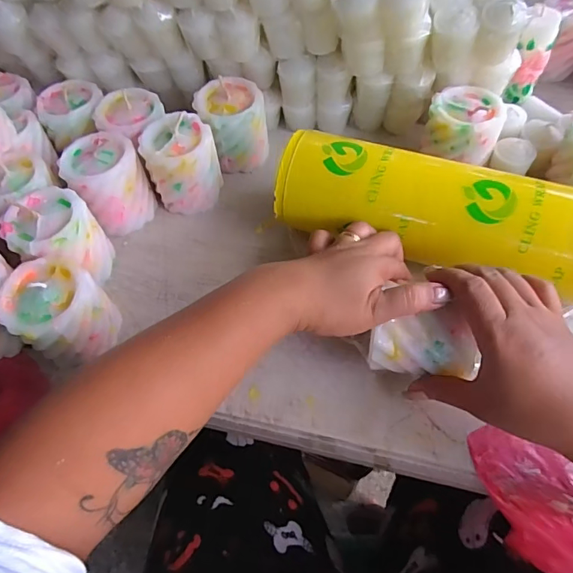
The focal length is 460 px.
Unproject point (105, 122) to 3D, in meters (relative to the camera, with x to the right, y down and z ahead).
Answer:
(-0.177, -0.160, 0.448)

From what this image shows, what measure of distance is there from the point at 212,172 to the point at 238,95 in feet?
0.28

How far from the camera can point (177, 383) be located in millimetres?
268

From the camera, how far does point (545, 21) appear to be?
0.44 metres

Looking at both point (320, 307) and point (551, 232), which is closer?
point (320, 307)

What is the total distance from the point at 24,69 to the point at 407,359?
0.51 m

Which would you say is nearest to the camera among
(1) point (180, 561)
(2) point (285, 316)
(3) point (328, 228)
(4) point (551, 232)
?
(2) point (285, 316)

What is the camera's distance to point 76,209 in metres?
0.38

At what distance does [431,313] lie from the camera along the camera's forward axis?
0.31 meters

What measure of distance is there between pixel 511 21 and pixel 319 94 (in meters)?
0.18

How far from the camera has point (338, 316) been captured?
0.983 feet

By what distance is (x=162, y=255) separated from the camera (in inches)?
17.39

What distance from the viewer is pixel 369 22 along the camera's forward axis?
1.236 ft

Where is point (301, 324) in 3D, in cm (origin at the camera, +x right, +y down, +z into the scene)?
(1.0, 2.5, 29.9)

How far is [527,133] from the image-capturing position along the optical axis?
45.5 centimetres

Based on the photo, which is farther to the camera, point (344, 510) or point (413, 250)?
point (344, 510)

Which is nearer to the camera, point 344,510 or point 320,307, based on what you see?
point 320,307

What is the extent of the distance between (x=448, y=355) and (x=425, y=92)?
10.96 inches

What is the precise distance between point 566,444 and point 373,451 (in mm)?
128

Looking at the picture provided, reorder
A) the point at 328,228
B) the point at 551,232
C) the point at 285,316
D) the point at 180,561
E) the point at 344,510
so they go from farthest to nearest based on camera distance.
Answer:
the point at 344,510
the point at 180,561
the point at 328,228
the point at 551,232
the point at 285,316

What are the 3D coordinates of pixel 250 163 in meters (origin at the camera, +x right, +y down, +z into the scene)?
(-0.039, -0.133, 0.495)

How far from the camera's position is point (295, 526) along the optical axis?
1.504 feet

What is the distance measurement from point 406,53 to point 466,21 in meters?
0.05
